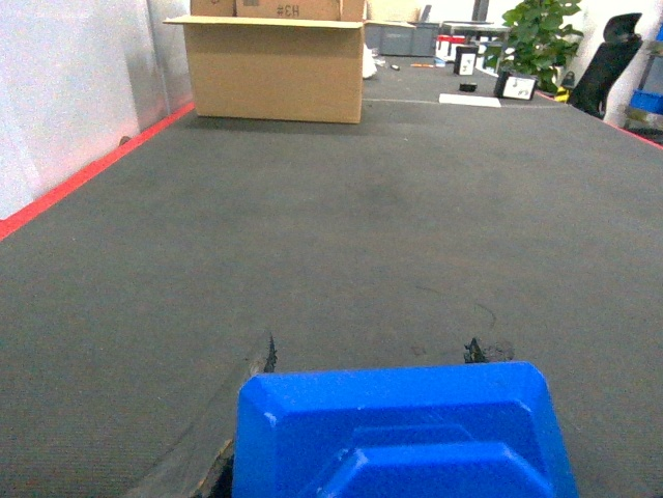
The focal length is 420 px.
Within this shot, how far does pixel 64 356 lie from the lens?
0.39 metres

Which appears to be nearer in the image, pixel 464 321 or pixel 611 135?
pixel 464 321

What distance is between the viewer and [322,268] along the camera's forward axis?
1.731 feet

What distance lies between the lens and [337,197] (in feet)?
2.37

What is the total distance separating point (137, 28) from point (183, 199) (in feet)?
1.98

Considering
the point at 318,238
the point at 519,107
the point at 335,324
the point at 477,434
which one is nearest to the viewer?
the point at 477,434

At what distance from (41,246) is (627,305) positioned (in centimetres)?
73.4

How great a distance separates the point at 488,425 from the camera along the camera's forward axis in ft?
0.20

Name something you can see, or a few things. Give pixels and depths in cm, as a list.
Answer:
- grey mat (342,239): 59.5 cm

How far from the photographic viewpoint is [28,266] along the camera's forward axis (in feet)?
1.68

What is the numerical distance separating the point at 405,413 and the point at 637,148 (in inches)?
50.72

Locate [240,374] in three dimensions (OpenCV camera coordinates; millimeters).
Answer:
(-20, 23, 84)

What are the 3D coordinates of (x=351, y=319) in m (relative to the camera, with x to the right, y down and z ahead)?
(0.011, 0.063, 0.446)

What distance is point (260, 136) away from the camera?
102.5 cm

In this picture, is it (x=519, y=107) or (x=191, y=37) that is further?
(x=519, y=107)

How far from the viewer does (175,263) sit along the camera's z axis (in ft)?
1.74

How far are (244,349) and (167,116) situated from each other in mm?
1018

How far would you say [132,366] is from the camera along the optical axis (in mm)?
380
